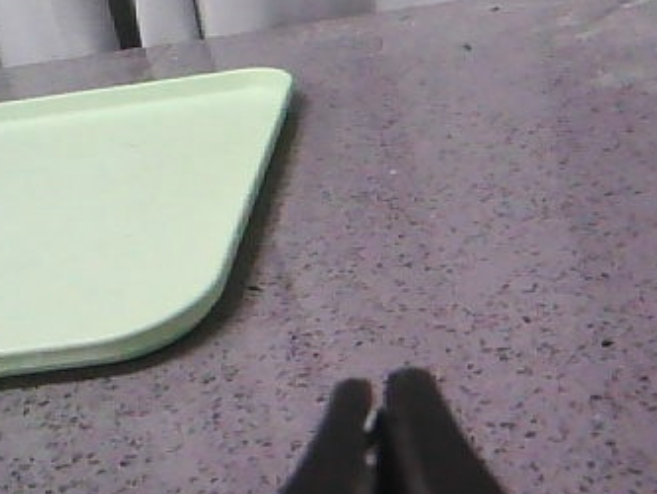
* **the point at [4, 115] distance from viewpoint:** 56 cm
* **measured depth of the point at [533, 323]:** 28 cm
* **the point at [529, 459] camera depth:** 23 cm
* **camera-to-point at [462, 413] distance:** 25 cm
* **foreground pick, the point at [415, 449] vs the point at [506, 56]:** the point at [415, 449]
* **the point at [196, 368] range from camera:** 30 cm
